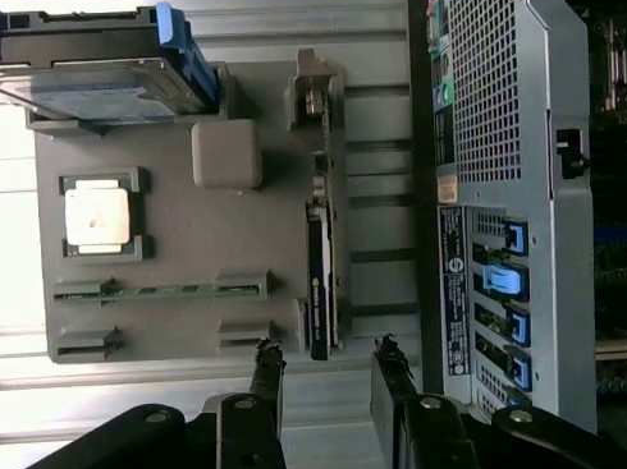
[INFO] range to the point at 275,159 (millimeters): 355
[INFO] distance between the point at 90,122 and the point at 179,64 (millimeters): 140
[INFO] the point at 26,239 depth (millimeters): 357
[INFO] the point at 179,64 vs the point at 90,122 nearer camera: point at 179,64
